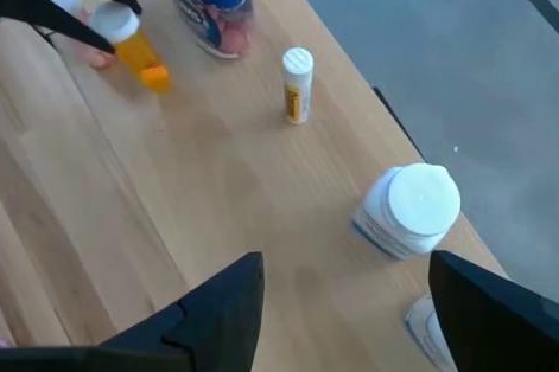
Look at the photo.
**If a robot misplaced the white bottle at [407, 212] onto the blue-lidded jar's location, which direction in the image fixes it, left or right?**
Right.

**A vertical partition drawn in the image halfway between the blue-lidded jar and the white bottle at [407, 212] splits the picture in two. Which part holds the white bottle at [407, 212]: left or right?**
Right.

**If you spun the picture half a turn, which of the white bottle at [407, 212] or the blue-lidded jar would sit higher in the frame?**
The white bottle.

